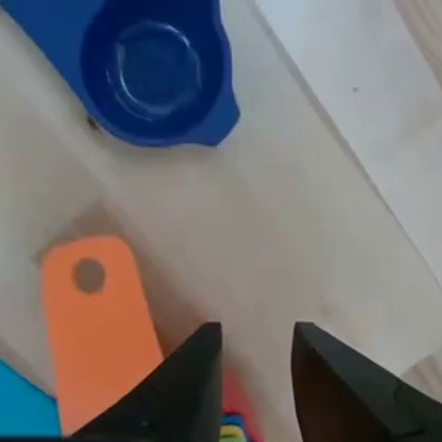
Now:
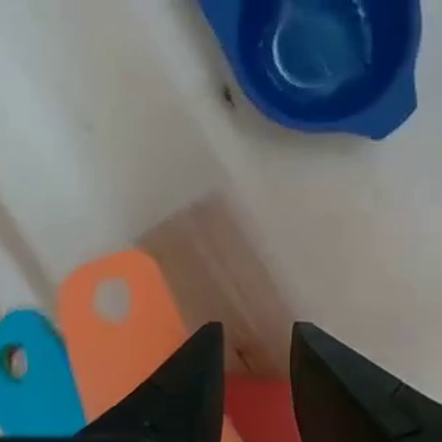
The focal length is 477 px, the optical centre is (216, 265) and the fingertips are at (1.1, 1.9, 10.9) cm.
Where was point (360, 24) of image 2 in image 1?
[187, 52]
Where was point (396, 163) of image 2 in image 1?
[239, 163]
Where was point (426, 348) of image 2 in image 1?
[301, 310]
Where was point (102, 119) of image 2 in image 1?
out of view
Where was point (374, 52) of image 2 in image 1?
[202, 75]
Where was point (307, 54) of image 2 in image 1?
[149, 83]
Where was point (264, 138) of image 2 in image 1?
[128, 155]
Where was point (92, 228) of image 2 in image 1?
out of view
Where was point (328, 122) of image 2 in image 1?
[173, 137]
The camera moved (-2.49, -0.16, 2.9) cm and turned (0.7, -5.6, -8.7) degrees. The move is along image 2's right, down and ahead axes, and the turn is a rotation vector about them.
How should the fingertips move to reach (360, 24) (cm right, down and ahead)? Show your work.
Match in image 1: (187, 52)
Lens distortion: small
With the camera's turn undone = (187, 52) rotated by (-0.7, 5.6, 8.7) degrees = (266, 60)
Shift in x = 266 − 360 = -94 px
Pixels from centre = 266 − 216 = 50 px
Depth = (focal length × move right − pixels from centre × move ahead) / shift = (477 × (-2.49) − 50 × 2.9) / (-94) = (-1187.73 − 145) / (-94) = -1332.73 / (-94) = 14.2 cm
Right of the camera = (x − centre x) × depth / focal length = (360 − 216) × 14.2 / 477 = 4.3 cm
Down from the camera = (y − centre y) × depth / focal length = (24 − 265) × 14.2 / 477 = -7.2 cm
Offset = (right, down, depth) − fingertips = (4.3, -7.2, 14.2) − (1.1, 1.9, 10.9) = (3.2, -9.1, 3.3) cm
Between the fingers? no
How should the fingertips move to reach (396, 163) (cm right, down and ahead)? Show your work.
Match in image 1: (239, 163)
Lens distortion: small
With the camera's turn undone = (239, 163) rotated by (-0.7, 5.6, 8.7) degrees = (301, 176)
Shift in x = 301 − 396 = -95 px
Pixels from centre = 301 − 216 = 85 px
Depth = (focal length × move right − pixels from centre × move ahead) / shift = (477 × (-2.49) − 85 × 2.9) / (-95) = (-1187.73 − 246.5) / (-95) = -1434.23 / (-95) = 15.1 cm
Right of the camera = (x − centre x) × depth / focal length = (396 − 216) × 15.1 / 477 = 5.7 cm
Down from the camera = (y − centre y) × depth / focal length = (163 − 265) × 15.1 / 477 = -3.2 cm
Offset = (right, down, depth) − fingertips = (5.7, -3.2, 15.1) − (1.1, 1.9, 10.9) = (4.6, -5.1, 4.2) cm
Between the fingers? no
